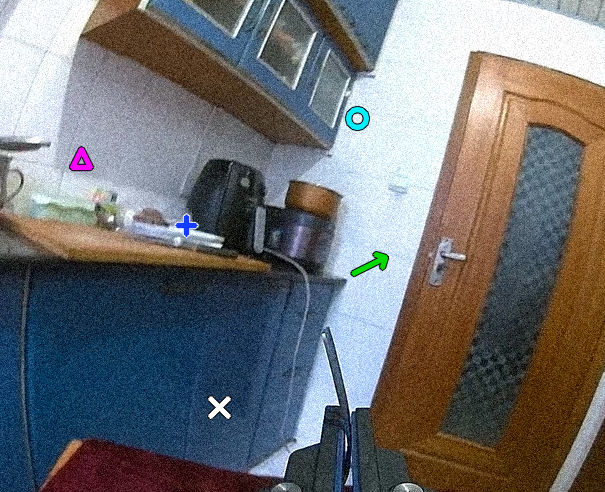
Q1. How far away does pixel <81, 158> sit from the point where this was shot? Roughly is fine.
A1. About 0.96 m from the camera.

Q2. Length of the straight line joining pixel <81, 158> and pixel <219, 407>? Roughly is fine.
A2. Looks like 0.84 m.

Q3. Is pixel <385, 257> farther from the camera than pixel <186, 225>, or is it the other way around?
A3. It would be pixel <385, 257>.

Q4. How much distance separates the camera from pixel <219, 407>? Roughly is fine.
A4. 1.00 m, roughly.

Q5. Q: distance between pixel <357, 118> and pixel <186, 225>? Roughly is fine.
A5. About 0.94 m, straight-line.

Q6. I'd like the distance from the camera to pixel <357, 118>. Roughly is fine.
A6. Somewhere near 1.64 m.

